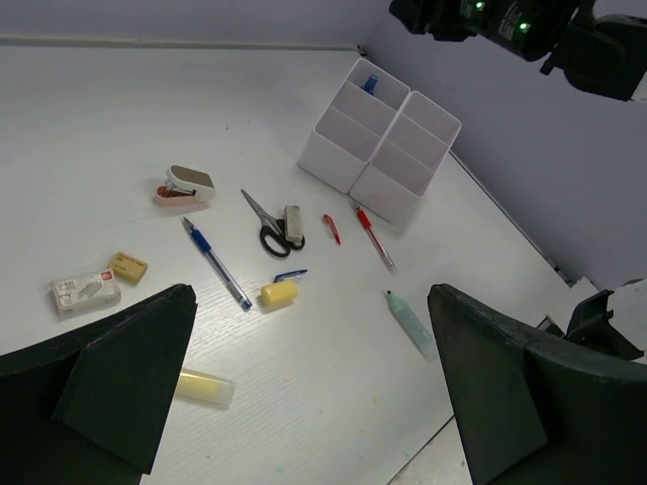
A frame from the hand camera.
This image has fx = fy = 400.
> width of the white compartmented tray at (378, 146)?
18.4 cm
> If I drew a straight line from the white compartmented tray at (378, 146) to the red pen at (360, 212), how long would it be?
10.1 cm
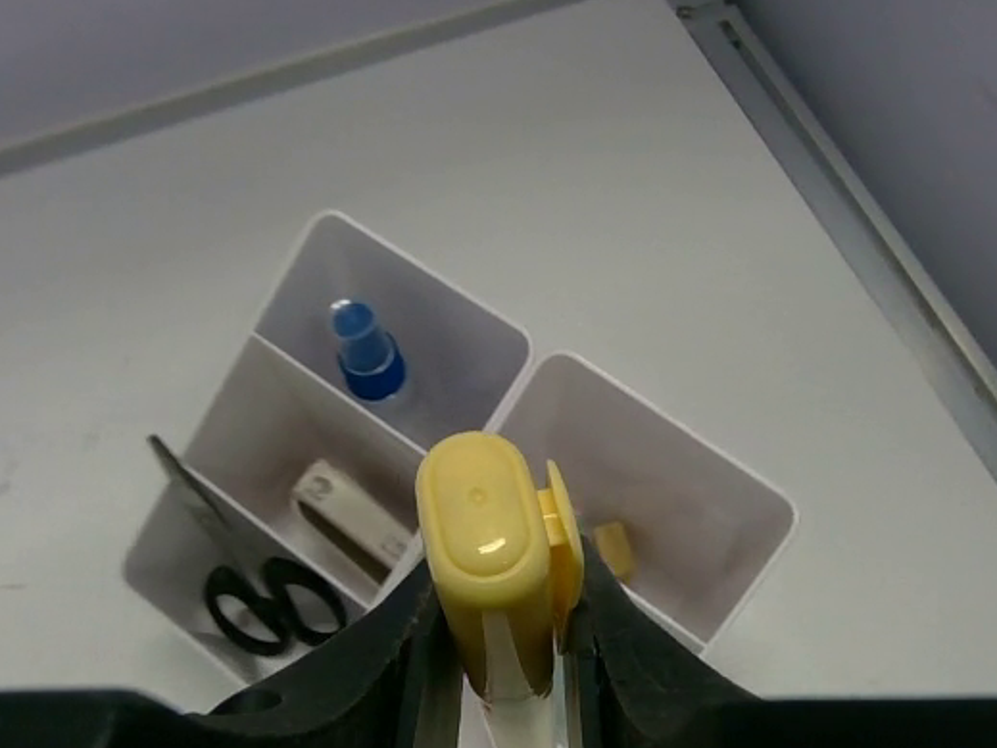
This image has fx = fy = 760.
> width of the small blue cap at (369, 358)?
2.0 cm
> If I drew a straight line from the small blue cap at (369, 358) to the yellow highlighter at (502, 539), how long would it be?
17.8 cm
